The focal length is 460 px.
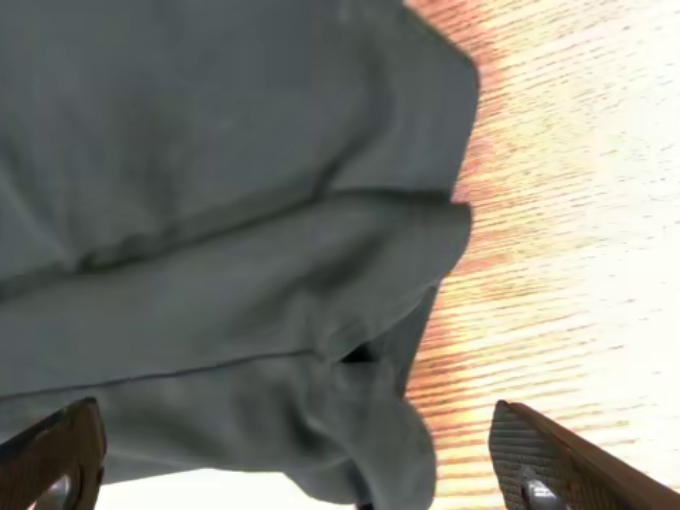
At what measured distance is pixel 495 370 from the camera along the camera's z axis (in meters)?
0.18

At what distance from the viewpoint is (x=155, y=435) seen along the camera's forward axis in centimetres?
20.7

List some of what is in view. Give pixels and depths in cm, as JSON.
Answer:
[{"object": "garment", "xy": [142, 213], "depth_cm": 18.0}]

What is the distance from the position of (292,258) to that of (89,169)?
3.55 inches

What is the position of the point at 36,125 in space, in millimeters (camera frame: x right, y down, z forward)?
(-122, -52, 175)

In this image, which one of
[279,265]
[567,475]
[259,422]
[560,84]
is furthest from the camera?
[259,422]

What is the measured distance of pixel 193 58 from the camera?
16.1cm

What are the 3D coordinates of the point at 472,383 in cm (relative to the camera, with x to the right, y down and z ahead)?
(5.2, 5.1, 18.8)

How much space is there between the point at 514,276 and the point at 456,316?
2.6 centimetres

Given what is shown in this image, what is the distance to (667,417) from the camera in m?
0.18

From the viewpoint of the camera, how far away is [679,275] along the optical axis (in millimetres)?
165

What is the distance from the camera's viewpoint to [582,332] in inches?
6.91

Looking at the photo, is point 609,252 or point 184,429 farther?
point 184,429

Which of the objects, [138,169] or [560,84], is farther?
[138,169]

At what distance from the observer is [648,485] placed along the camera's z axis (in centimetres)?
6.4

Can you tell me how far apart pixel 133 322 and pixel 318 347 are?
0.08 metres

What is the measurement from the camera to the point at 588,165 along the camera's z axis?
0.516 feet

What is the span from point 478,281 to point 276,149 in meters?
0.09
